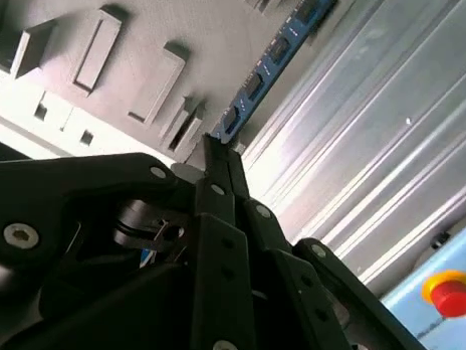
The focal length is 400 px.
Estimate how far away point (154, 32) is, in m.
0.266
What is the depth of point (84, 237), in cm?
10.7
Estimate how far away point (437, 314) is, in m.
0.335
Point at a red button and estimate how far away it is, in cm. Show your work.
Position in the image: (453, 299)
Edge pixels: (441, 284), (465, 314)
Size in the image = sqrt((465 - 441)**2 + (314 - 284)**2) = 38 px
Real size ~ 2.8 cm
Distance from the camera = focal length * real size / size in the image = 400 * 2.8 / 38 = 29.5 cm
